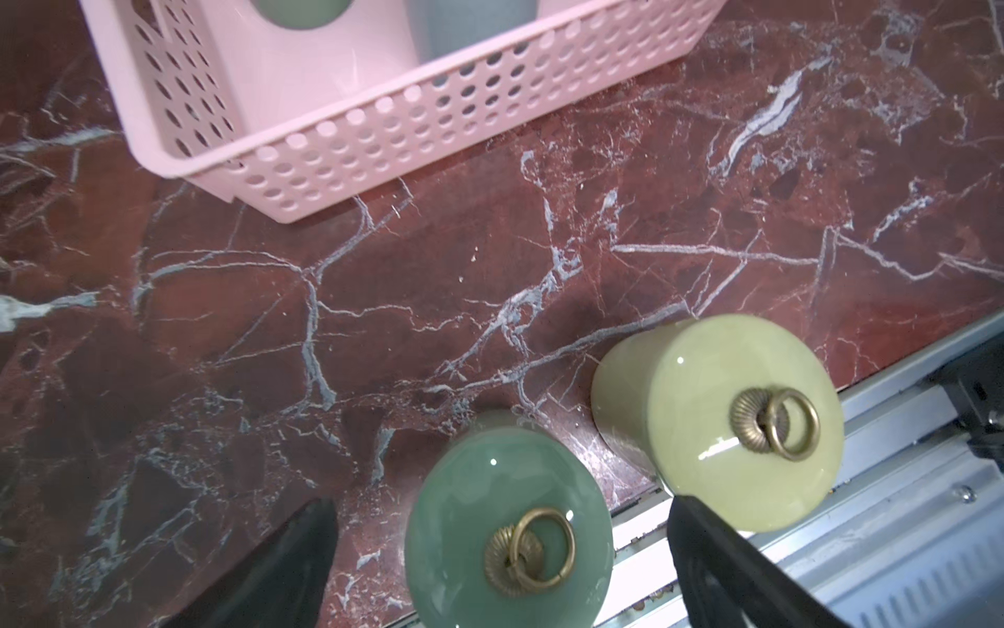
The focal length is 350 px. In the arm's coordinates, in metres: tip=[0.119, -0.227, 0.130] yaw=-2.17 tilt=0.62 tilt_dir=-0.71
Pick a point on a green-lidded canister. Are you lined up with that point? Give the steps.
Green-lidded canister: at (510, 498)
Spot straight below the gripper: (494, 474)
Error right in the picture ≈ 0.005 m
Error up in the picture ≈ -0.007 m
Picture right, in the arm's axes = (cos(yaw), sin(yaw)) = (cos(-2.17), sin(-2.17)) = (-0.564, -0.826)
Picture up, in the arm's axes = (-sin(yaw), cos(yaw)) = (0.826, -0.564)
Move = error right × picture right + error up × picture up = 0.005 × (-0.564, -0.826) + (-0.007) × (0.826, -0.564) = (-0.009, 0.000) m
New position = tip + move = (0.119, -0.227) + (-0.009, 0.000) = (0.110, -0.227) m
Length of the move = √((-0.009)² + 0.000²) = 0.009 m
Lined up (within 0.02 m)? 0.009 < 0.02, so yes
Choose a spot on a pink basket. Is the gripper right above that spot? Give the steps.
Pink basket: at (210, 97)
Spot straight below the gripper: (494, 474)
Error right in the picture ≈ -0.163 m
Error up in the picture ≈ 0.183 m
Picture right, in the arm's axes = (cos(yaw), sin(yaw)) = (cos(-2.17), sin(-2.17)) = (-0.564, -0.826)
Picture up, in the arm's axes = (-sin(yaw), cos(yaw)) = (0.826, -0.564)
Move = error right × picture right + error up × picture up = -0.163 × (-0.564, -0.826) + 0.183 × (0.826, -0.564) = (0.243, 0.031) m
New position = tip + move = (0.119, -0.227) + (0.243, 0.031) = (0.362, -0.196) m
Length of the move = √(0.243² + 0.031²) = 0.245 m
Lined up (within 0.02 m)? 0.245 ≥ 0.02, so no
